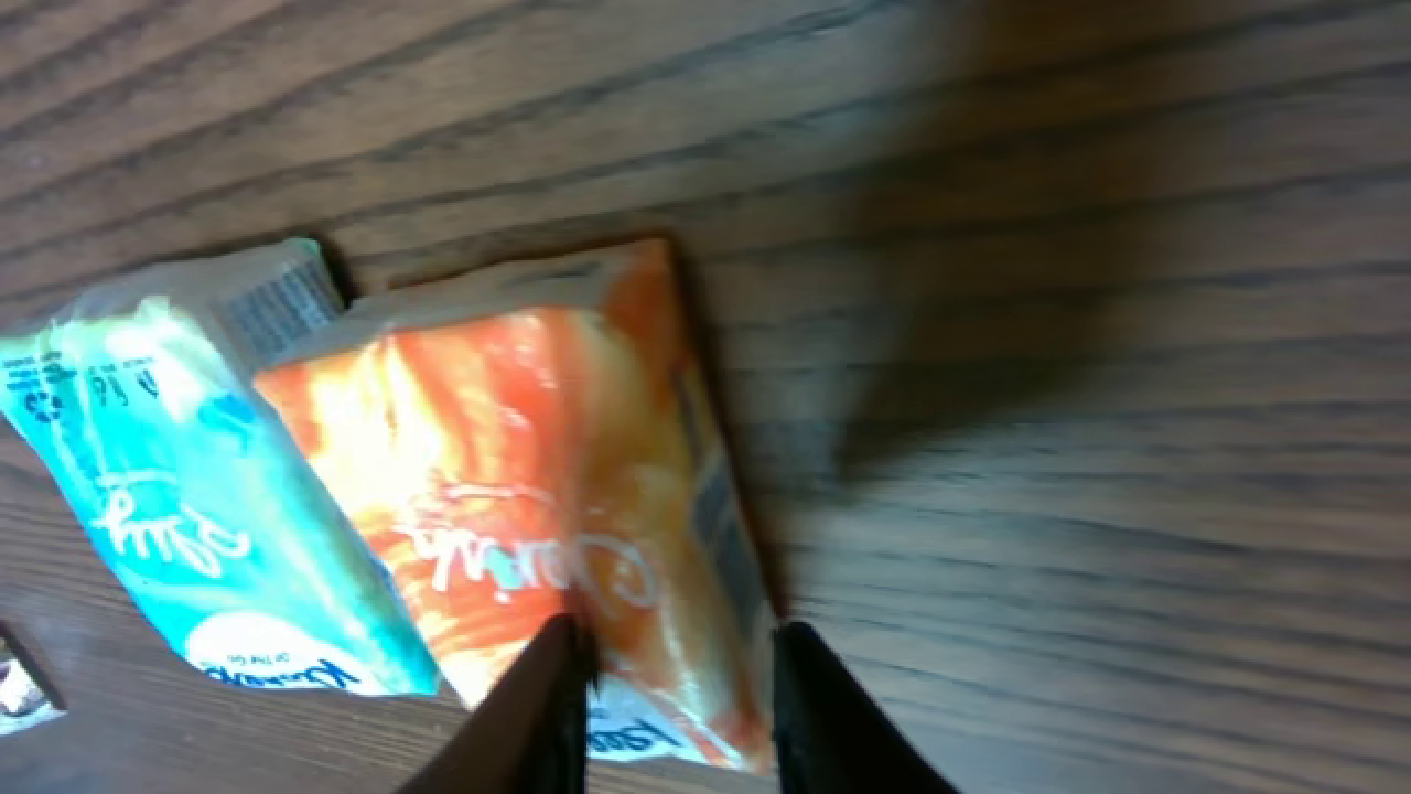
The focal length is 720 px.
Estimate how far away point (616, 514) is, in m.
0.085
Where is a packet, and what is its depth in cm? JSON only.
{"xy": [492, 406], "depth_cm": 8.1}
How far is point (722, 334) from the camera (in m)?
0.098
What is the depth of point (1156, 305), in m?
0.080
